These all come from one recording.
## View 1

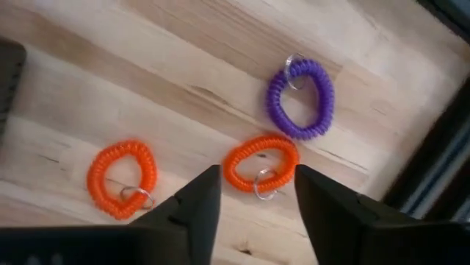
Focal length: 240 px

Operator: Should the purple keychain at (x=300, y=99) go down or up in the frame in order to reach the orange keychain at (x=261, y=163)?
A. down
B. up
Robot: A
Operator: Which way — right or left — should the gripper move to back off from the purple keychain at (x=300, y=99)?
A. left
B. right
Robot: A
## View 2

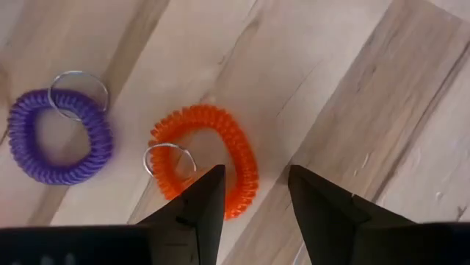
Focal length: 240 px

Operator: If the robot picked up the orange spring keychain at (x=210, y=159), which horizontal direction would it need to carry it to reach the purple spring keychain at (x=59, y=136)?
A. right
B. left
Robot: B
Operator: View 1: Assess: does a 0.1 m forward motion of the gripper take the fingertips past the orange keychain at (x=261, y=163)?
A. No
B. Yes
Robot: B
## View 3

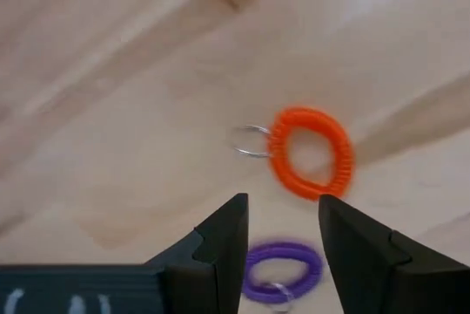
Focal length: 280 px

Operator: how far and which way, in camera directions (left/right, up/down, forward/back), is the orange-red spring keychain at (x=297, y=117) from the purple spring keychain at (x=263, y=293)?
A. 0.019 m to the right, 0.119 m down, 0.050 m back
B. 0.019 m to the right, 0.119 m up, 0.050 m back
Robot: B
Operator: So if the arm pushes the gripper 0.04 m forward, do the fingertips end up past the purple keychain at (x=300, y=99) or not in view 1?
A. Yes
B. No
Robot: B
